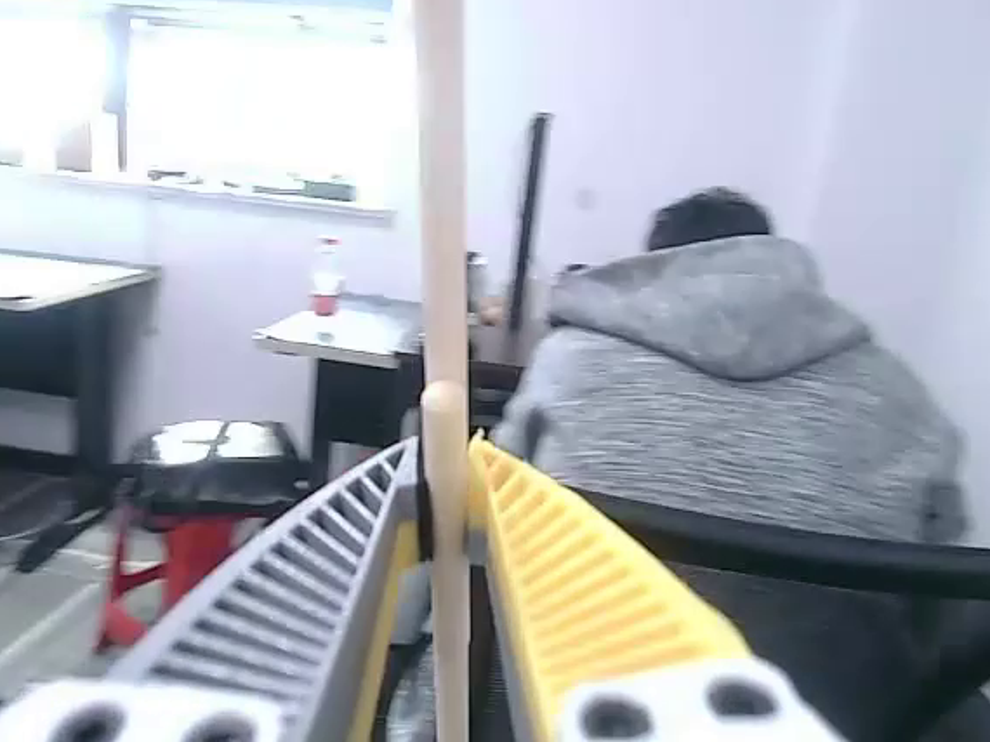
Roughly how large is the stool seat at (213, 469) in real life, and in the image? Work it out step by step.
Actual size ≈ 32.4 cm
Edge pixels: (129, 469), (301, 469)
Size in the image = 301 - 129 = 172 px
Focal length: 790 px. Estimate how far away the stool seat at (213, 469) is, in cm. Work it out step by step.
Distance = focal length × actual size / size in the image = 790 × 32.4 / 172 = 148.8 cm
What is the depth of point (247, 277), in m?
2.132
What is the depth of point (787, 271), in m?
0.857
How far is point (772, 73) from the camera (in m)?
1.859
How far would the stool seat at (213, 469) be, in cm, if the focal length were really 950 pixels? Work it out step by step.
Distance = focal length × actual size / size in the image = 950 × 32.4 / 172 = 179.0 cm
